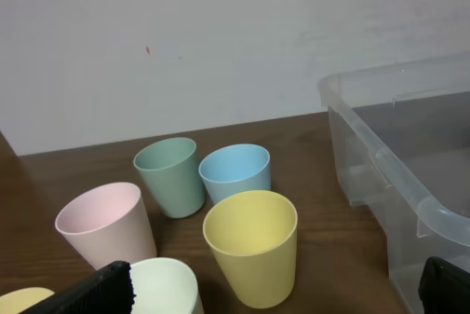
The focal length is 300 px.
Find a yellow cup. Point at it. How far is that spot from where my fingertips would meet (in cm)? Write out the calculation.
Where the fingertips would meet: at (267, 275), depth ~ 9.5 cm
Yellow cup: at (250, 223), depth ~ 28.5 cm
Ahead = object depth - fingertip depth = 28.5 - 9.5 = 19.0 cm
Right of the fingertips ~ -1.7 cm
Down from the fingertips ~ 1.8 cm
Distance = sqrt(ahead**2 + right**2 + down**2) = sqrt(19.0**2 + (-1.7)**2 + 1.8**2) = 19.2 cm
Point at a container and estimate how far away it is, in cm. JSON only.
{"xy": [418, 124], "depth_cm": 39.1}
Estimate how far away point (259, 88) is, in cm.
56.7
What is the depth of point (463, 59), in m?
0.359
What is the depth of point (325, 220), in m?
0.350
